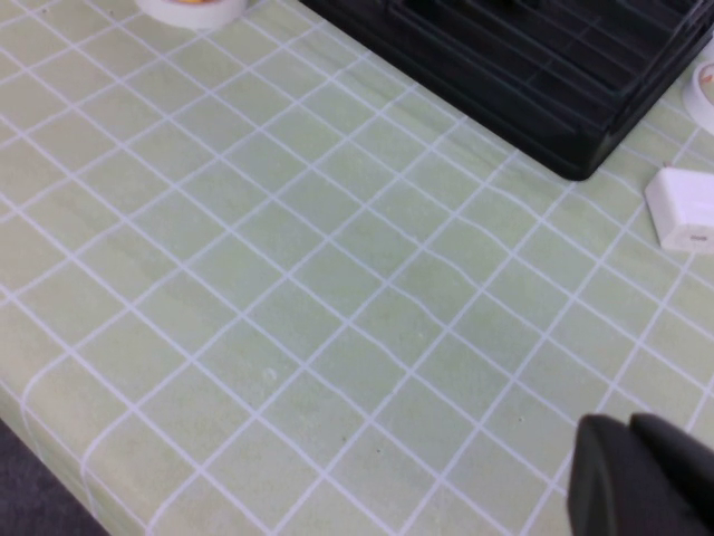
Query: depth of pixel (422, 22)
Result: approximately 52.5 cm
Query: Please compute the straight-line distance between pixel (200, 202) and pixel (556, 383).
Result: approximately 24.7 cm
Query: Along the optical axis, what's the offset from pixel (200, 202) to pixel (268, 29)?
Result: approximately 10.5 cm
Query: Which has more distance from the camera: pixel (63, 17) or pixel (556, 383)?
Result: pixel (63, 17)
